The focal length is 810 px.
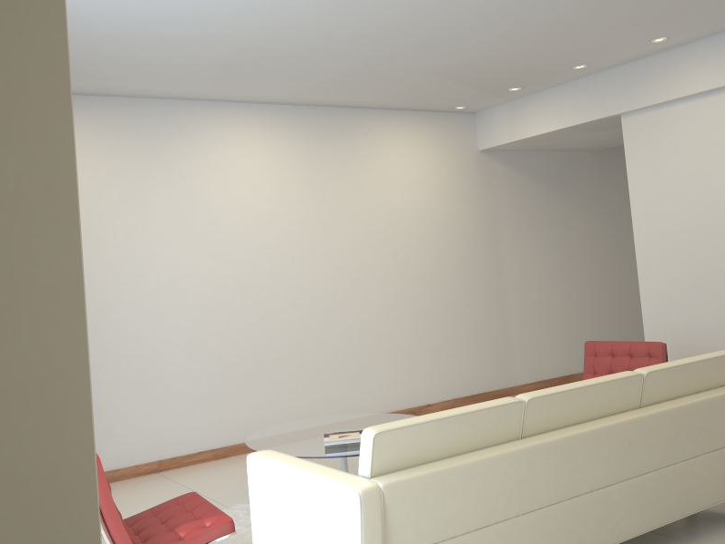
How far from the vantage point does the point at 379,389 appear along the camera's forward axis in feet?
26.6

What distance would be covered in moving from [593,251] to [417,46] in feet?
15.7

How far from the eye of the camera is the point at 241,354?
7.35 metres

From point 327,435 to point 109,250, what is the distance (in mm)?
2612

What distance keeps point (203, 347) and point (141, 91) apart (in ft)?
7.43

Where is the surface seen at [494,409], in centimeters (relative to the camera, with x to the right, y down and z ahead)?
(54, 57, 335)

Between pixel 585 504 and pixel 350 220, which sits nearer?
pixel 585 504

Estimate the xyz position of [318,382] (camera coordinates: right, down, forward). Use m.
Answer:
(-0.42, 1.04, 7.75)

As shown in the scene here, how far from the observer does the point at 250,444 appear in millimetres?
5655

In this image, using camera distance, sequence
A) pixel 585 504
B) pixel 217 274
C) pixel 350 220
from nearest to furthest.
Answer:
pixel 585 504 → pixel 217 274 → pixel 350 220

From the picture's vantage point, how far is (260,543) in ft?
12.1

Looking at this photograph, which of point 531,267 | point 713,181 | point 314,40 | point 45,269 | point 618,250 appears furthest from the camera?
point 618,250

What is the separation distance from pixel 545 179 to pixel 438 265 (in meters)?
1.94

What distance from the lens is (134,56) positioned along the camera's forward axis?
5.73 m

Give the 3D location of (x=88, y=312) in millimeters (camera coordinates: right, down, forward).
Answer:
(-2225, 322, 6650)

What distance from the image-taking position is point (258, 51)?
5.86m

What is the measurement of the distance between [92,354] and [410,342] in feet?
10.4

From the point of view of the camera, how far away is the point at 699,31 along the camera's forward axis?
629 centimetres

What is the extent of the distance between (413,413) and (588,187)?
3.75 metres

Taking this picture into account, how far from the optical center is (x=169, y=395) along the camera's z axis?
6980mm

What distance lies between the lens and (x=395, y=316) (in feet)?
27.1

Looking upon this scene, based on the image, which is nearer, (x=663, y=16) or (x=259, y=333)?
(x=663, y=16)
